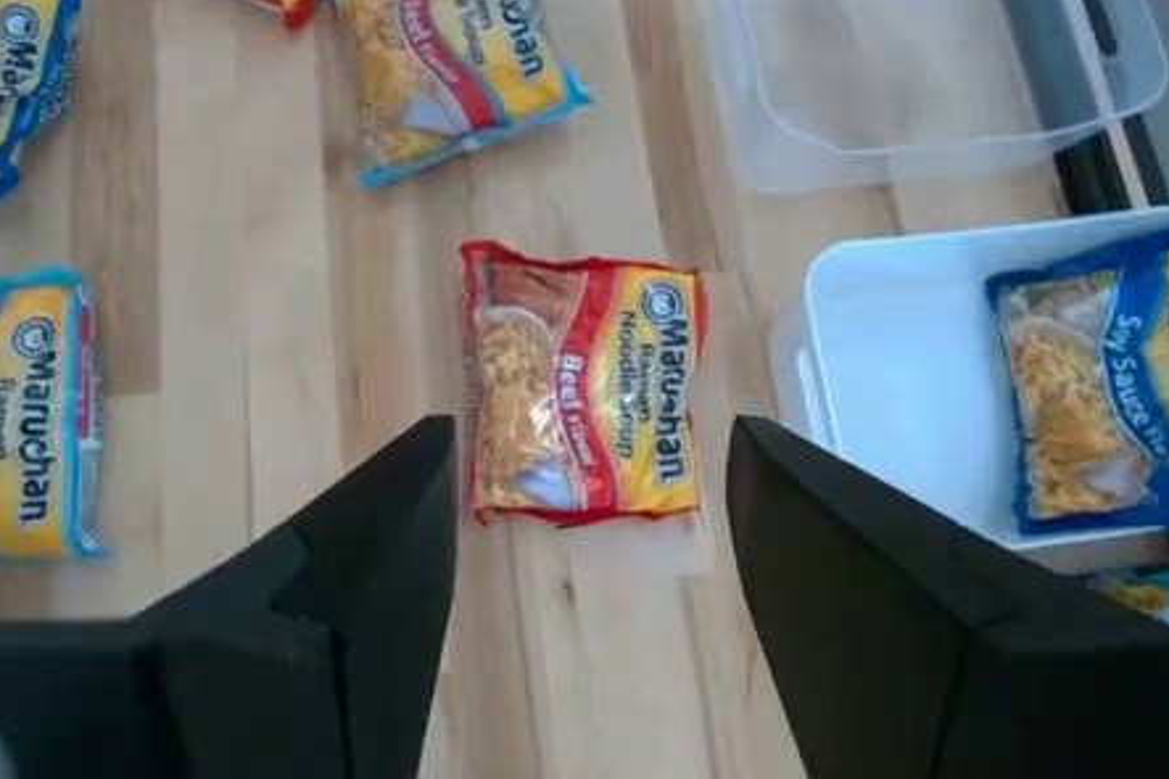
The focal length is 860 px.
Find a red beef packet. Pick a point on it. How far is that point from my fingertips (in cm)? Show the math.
Where the fingertips would meet: pixel (593, 456), depth ≈ 10.9 cm
Red beef packet: pixel (581, 381), depth ≈ 40.0 cm
Forward = object depth - fingertip depth = 40.0 - 10.9 = 29.1 cm
Right of the fingertips ≈ 2.3 cm
Down from the fingertips ≈ 1.5 cm
Distance = √(forward² + right² + down²) = √(29.1² + 2.3² + 1.5²) = 29.2 cm
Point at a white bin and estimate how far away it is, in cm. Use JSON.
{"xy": [901, 400], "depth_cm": 43.0}
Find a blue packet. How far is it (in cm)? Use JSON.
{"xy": [1117, 368], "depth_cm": 37.9}
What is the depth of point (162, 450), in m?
0.415
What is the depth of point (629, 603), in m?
0.403
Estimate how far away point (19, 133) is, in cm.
42.0
